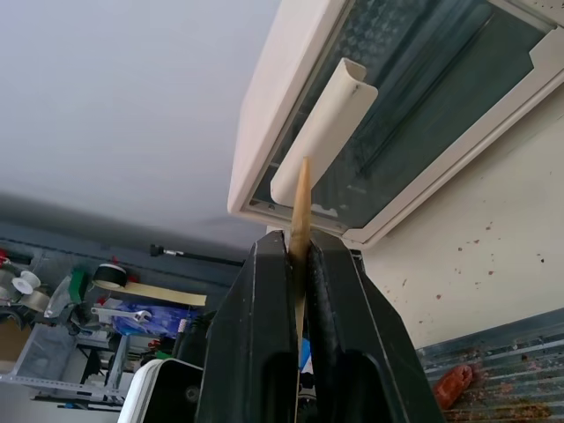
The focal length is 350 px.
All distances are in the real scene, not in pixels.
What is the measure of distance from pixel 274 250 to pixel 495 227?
265 millimetres

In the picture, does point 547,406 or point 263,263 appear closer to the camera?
point 263,263

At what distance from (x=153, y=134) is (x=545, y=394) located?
2.867 feet

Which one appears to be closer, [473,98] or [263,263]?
[263,263]

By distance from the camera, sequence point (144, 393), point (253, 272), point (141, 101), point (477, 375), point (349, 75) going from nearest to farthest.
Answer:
1. point (253, 272)
2. point (144, 393)
3. point (349, 75)
4. point (477, 375)
5. point (141, 101)

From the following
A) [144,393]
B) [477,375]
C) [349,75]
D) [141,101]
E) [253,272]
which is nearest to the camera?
[253,272]

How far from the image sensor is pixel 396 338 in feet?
0.20

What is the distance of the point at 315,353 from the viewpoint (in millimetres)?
71

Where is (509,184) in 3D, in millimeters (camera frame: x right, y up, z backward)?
(186, 20, -278)

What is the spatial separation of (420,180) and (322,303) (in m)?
0.28

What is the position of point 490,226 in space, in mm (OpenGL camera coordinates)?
(174, -13, -284)

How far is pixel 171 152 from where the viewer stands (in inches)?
36.50

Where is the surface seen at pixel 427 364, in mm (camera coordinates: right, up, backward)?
(127, -130, -294)

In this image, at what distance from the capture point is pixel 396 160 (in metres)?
0.32

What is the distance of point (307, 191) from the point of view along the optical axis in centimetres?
8.8

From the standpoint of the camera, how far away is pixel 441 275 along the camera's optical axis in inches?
12.55

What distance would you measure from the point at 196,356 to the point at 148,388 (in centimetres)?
3.9

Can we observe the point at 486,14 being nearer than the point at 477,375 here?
Yes

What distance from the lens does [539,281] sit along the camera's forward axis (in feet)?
0.76

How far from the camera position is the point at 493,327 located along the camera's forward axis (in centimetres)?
25.0

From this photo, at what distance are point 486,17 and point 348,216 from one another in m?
0.21

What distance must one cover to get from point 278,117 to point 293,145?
0.111ft

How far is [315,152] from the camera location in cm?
24.1
